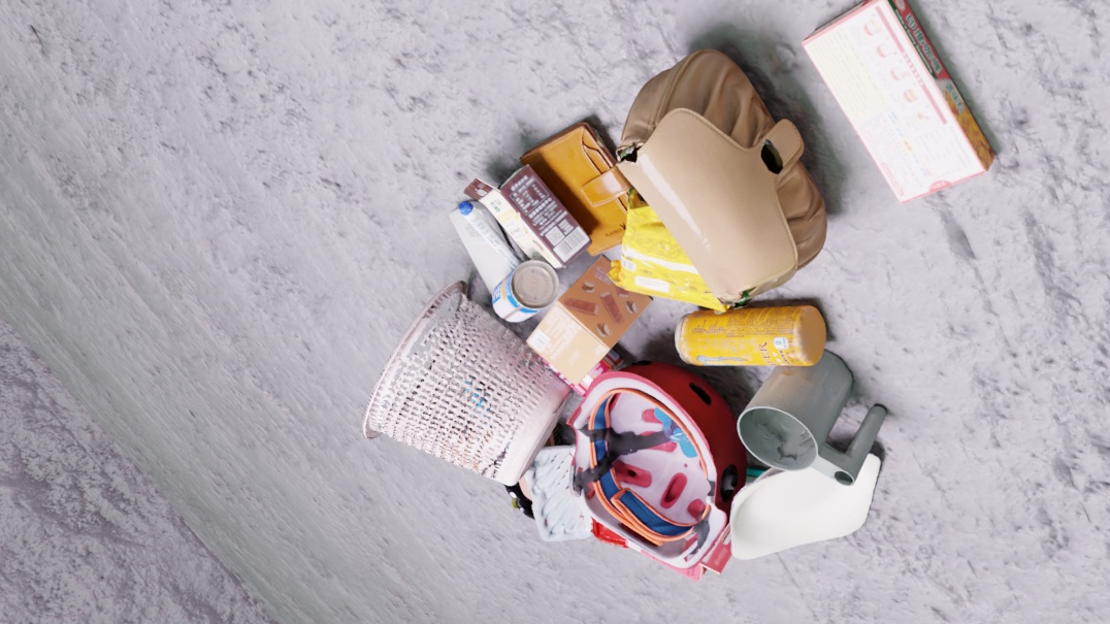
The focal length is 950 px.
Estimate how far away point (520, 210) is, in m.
0.969
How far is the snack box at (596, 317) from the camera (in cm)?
104.5
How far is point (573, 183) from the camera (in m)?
0.946
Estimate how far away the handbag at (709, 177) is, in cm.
78.5
